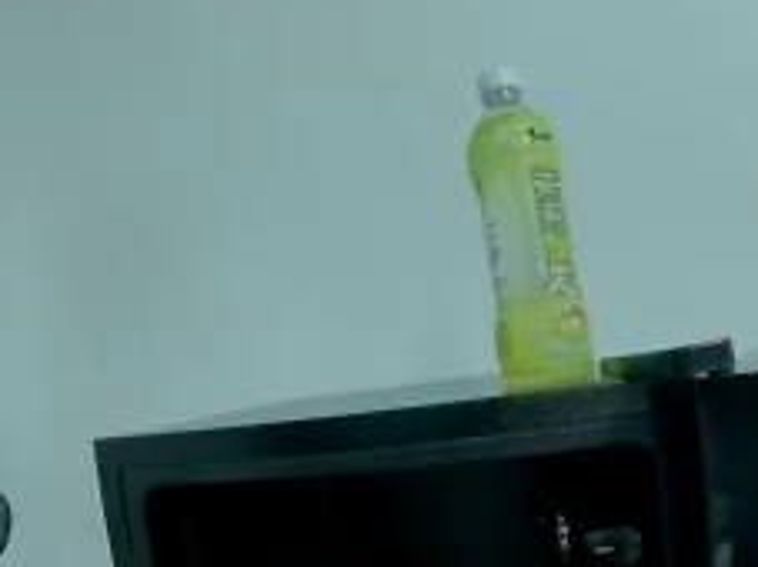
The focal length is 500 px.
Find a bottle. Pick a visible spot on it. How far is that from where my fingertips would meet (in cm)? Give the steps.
Where the fingertips would meet: at (352, 566), depth ≈ 10.7 cm
Bottle: at (529, 238), depth ≈ 30.0 cm
Forward = object depth - fingertip depth = 30.0 - 10.7 = 19.3 cm
Right of the fingertips ≈ 9.6 cm
Down from the fingertips ≈ -10.9 cm
Distance = sqrt(forward^2 + right^2 + down^2) = sqrt(19.3^2 + 9.6^2 + (-10.9)^2) = 24.2 cm
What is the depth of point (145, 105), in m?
0.726
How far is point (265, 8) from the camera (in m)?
0.709
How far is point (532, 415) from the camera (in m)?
0.255
